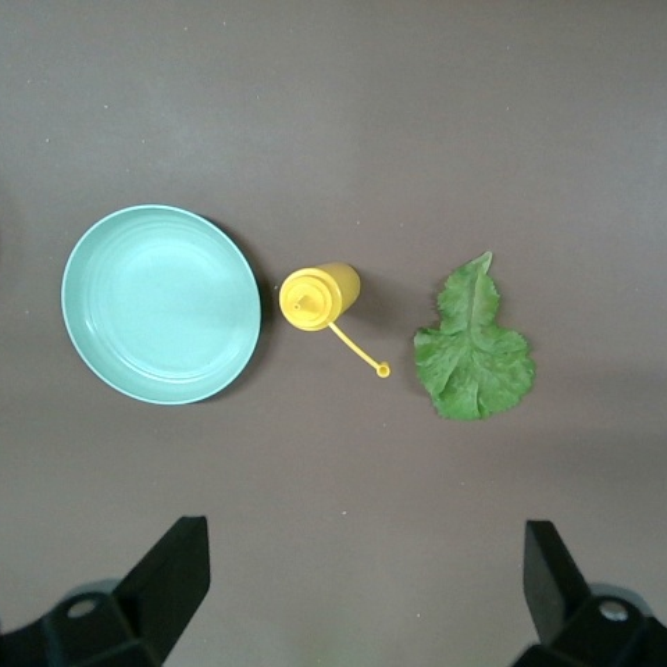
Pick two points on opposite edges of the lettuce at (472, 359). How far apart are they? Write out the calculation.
Real size ≈ 14.3 cm
Endpoints: (443, 287), (494, 414)
Size in pixels = sqrt((494 - 443)^2 + (414 - 287)^2) = 137 px
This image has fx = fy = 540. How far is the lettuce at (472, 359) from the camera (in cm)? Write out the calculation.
Distance = focal length * real size / size in pixels = 540 * 14.3 / 137 = 56.4 cm
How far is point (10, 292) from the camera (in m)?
0.555
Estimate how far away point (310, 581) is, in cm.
61.0
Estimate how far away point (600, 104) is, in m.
0.503
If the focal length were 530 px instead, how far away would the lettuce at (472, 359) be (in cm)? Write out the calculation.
Distance = focal length * real size / size in pixels = 530 * 14.3 / 137 = 55.3 cm
